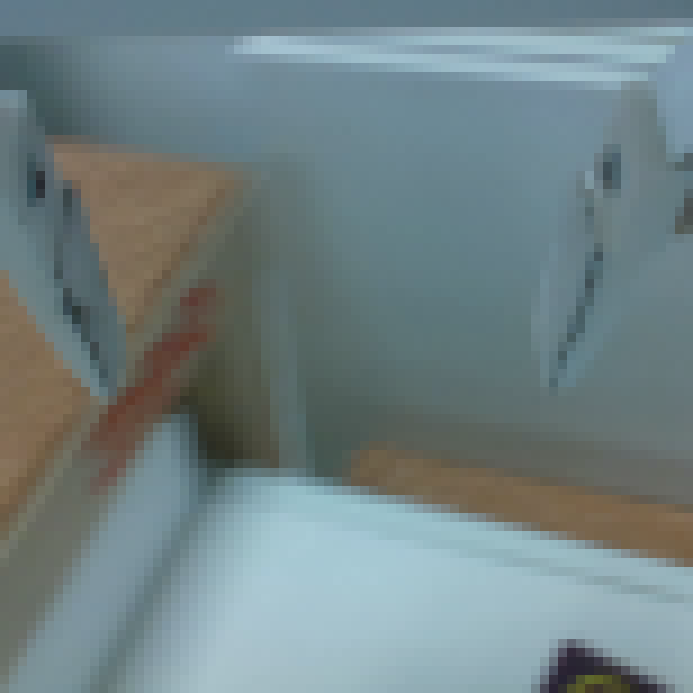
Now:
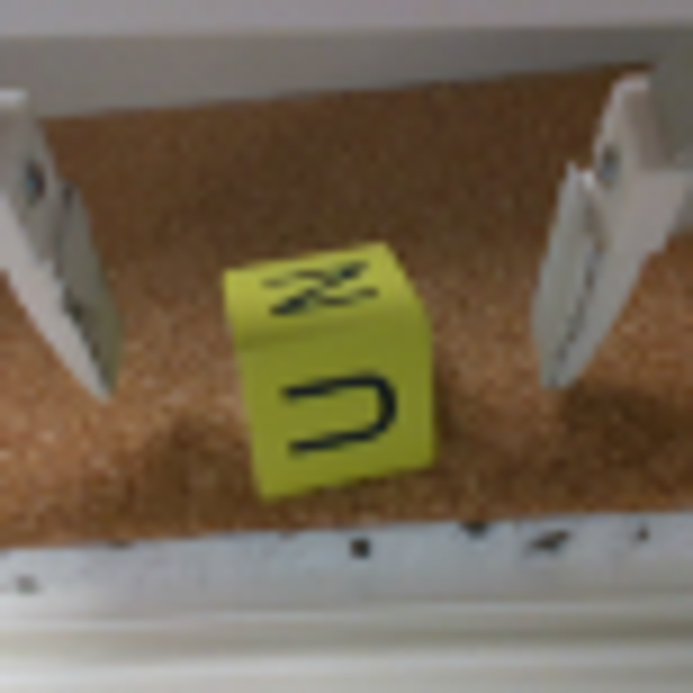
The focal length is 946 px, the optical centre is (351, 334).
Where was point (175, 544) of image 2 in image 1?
out of view
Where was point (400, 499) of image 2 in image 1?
out of view
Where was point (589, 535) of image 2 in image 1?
out of view
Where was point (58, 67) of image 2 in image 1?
out of view
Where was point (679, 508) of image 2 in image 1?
out of view
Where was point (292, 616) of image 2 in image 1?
out of view
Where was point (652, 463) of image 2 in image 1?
out of view
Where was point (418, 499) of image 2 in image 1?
out of view
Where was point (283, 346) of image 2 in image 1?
out of view
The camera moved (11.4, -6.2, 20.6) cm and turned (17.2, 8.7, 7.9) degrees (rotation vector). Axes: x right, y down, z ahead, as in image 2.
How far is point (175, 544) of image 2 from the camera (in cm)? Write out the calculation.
In image 1: out of view, so can't triangulate
Depth by eye ≈ 17.9 cm
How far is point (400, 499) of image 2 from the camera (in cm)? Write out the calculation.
In image 1: out of view, so can't triangulate
Depth by eye ≈ 17.8 cm
